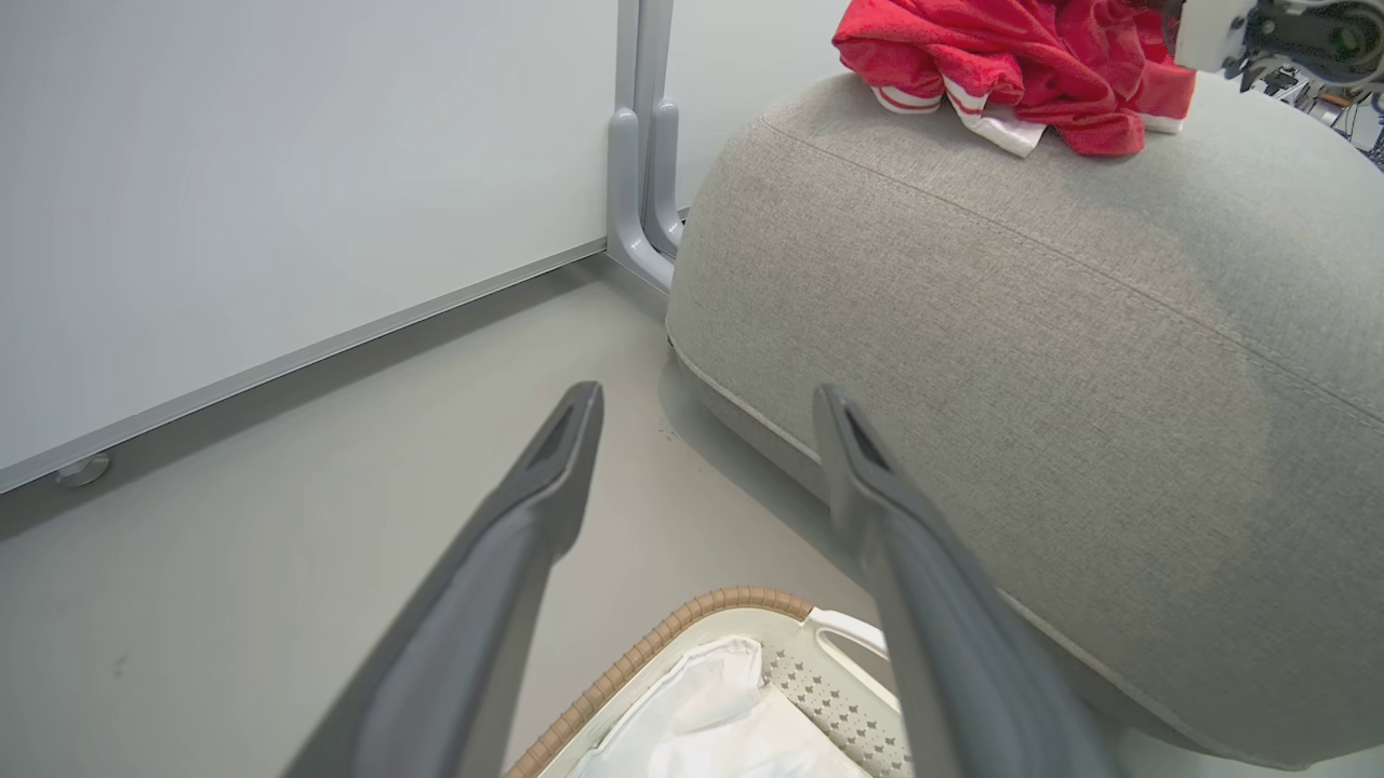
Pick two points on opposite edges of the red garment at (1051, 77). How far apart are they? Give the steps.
Actual size ≈ 19.4 cm
Endpoints: (863, 77), (1194, 77)
Apparent size = 1194 - 863 = 331 px
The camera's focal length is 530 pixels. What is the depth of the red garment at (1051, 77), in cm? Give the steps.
Distance = focal length · actual size / apparent size = 530 · 19.4 / 331 = 31.1 cm
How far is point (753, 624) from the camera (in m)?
0.311
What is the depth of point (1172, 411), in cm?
26.2
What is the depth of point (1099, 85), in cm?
29.9
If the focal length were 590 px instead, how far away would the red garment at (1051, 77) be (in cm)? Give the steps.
Distance = focal length · actual size / apparent size = 590 · 19.4 / 331 = 34.6 cm
